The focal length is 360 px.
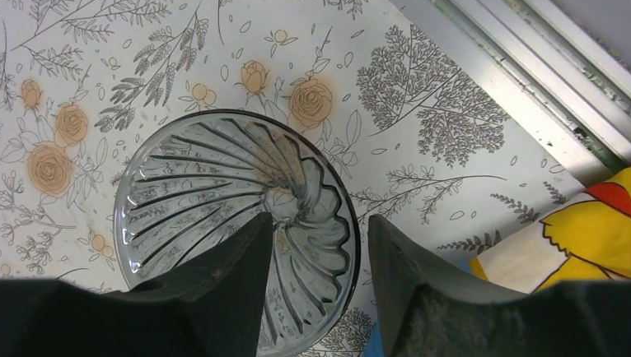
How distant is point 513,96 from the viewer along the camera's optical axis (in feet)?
0.641

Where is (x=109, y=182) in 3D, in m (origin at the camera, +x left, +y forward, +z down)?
(0.146, 0.255, 0.003)

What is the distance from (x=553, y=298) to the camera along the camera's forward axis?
35mm

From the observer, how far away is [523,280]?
175 millimetres

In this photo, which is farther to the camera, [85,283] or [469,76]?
[85,283]

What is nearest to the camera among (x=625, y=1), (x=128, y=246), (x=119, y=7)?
(x=625, y=1)

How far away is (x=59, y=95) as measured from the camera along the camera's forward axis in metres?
0.255

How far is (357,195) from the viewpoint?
0.218 meters

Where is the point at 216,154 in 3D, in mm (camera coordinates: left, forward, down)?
(60, 216, -15)

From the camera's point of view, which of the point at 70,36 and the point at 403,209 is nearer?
the point at 403,209

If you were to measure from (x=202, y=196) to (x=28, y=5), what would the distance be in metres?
0.186

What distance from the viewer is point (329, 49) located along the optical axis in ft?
0.690

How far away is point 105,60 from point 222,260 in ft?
0.711

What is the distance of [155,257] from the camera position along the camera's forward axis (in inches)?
9.96

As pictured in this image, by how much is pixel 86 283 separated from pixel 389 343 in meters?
0.259

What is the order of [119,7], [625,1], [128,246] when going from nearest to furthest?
[625,1]
[119,7]
[128,246]

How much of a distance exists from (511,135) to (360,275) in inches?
4.75

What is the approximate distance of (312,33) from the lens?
0.693 feet

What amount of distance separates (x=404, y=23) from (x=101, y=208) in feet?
0.788

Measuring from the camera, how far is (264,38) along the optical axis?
8.58 inches

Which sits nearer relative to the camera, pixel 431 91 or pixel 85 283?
pixel 431 91

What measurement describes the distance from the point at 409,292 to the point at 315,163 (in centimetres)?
13.5

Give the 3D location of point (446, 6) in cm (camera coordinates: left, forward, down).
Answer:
(-7.2, 19.5, -9.5)
